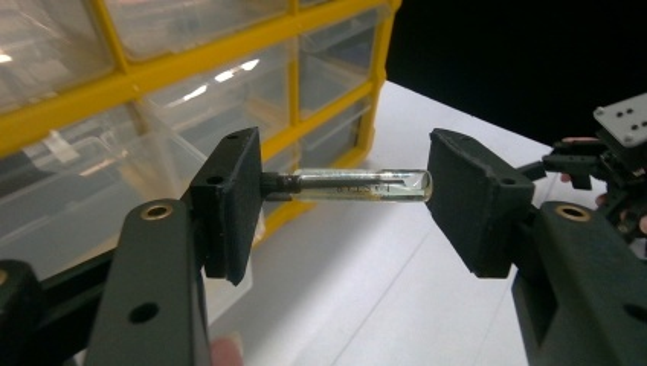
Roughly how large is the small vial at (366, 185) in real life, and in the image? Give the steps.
Actual size ≈ 4.7 cm
Endpoints: (264, 185), (431, 185)
Size in pixels = 431 − 264 = 167 px
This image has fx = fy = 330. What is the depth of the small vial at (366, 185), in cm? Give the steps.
Depth = focal length × actual size / size in pixels = 330 × 4.7 / 167 = 9.3 cm
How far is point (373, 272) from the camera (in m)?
0.34
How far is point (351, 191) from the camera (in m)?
0.09
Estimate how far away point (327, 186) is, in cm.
9.2
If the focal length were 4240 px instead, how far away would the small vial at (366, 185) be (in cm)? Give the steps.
Depth = focal length × actual size / size in pixels = 4240 × 4.7 / 167 = 119.3 cm
